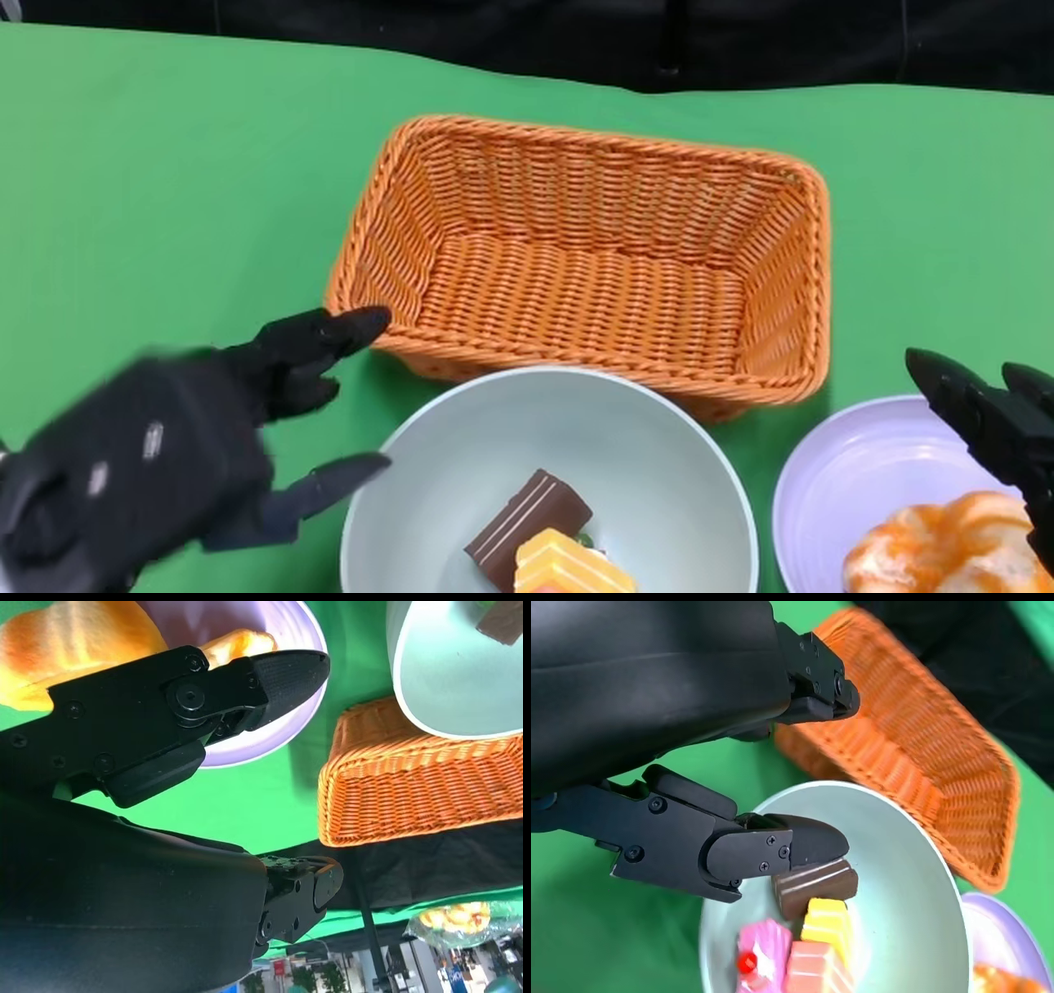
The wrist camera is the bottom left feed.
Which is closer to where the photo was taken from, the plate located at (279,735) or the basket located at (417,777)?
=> the plate
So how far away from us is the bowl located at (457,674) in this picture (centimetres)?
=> 26.6 cm
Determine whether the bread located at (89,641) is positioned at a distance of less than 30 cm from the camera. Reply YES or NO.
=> YES
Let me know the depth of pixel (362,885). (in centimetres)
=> 83.2 cm
